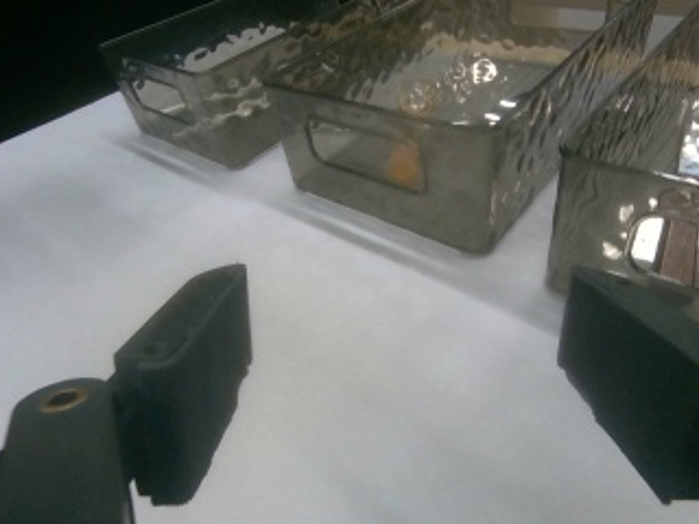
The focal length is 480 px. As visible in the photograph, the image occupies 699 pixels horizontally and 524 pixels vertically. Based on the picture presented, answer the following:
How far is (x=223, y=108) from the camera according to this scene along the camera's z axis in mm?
335

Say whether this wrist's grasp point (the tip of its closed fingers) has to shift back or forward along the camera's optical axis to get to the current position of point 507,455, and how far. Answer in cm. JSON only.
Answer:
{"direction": "forward", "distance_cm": 6.4}

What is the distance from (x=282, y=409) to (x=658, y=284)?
0.535 ft

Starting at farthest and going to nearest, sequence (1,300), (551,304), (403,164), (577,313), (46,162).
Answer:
(46,162)
(1,300)
(403,164)
(551,304)
(577,313)

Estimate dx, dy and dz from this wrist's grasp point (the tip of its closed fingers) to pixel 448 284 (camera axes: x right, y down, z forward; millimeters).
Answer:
(40, 5, 133)

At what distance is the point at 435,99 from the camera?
40.0 cm

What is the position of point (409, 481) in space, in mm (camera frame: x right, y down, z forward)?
(22, 81, 175)

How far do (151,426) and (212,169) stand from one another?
33.1 cm

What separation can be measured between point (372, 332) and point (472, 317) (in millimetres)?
49

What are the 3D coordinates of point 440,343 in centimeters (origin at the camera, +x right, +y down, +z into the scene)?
(4.2, 3.8, 21.8)

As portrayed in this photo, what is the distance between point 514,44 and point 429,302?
31.0 cm

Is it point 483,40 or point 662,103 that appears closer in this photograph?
point 662,103

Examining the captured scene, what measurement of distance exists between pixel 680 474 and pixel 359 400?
14.6cm

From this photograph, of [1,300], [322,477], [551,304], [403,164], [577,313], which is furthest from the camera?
[1,300]

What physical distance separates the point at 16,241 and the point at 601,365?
1.251 feet

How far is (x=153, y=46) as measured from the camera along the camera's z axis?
1.386 feet

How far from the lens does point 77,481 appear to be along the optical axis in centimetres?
5.0

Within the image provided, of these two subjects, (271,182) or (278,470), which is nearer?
(278,470)

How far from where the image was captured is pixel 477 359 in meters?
0.21

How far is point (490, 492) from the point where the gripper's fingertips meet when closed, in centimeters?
10.1

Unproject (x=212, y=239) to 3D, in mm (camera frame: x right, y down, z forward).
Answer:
(-87, -15, 307)

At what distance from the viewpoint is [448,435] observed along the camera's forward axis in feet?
0.61

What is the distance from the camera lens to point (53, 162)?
42.6cm

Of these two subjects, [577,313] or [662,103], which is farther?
[662,103]

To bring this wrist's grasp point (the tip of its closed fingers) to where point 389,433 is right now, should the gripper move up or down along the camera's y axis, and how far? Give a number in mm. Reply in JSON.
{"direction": "down", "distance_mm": 62}

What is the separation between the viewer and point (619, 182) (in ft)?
0.56

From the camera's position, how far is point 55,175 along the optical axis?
0.41 meters
